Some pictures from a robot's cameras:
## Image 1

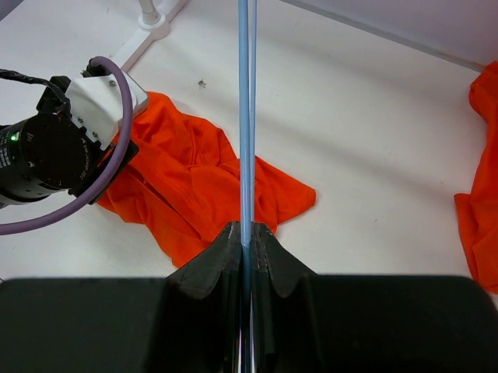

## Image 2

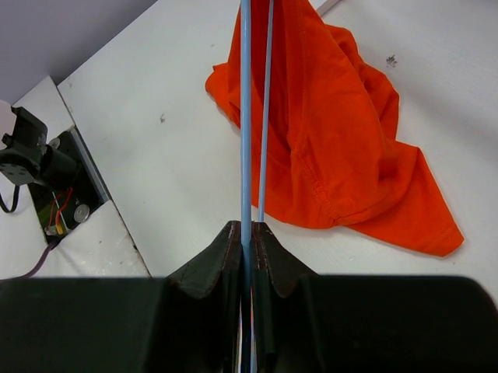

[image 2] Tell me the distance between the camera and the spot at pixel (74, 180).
I'd estimate 51.7 centimeters.
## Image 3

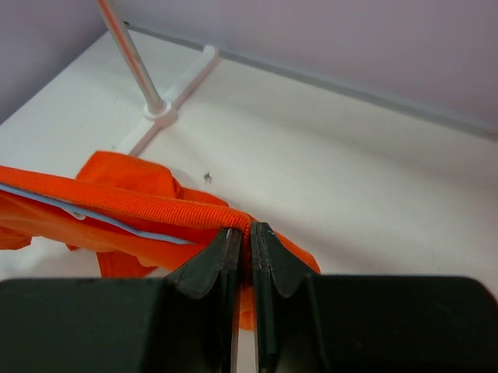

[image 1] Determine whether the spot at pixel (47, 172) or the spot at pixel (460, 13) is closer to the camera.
That's the spot at pixel (47, 172).
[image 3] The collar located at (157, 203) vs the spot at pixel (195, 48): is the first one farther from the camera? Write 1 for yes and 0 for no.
0
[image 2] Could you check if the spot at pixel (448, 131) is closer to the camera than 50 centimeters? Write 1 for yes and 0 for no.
1
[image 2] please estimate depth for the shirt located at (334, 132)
It's 34.7 centimeters away.
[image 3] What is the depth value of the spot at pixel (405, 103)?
52.2 centimeters.
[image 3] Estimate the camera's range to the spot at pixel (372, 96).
54.0 centimeters.
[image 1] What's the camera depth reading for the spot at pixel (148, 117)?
I'd estimate 48.4 centimeters.
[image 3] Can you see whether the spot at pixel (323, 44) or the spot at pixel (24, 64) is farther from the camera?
The spot at pixel (24, 64), I'd say.
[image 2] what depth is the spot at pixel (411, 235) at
That's 31.7 centimeters.
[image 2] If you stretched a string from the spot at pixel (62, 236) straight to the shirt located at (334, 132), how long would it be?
About 43.9 centimeters.
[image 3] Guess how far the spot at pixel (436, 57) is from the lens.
Estimated at 44.5 centimeters.
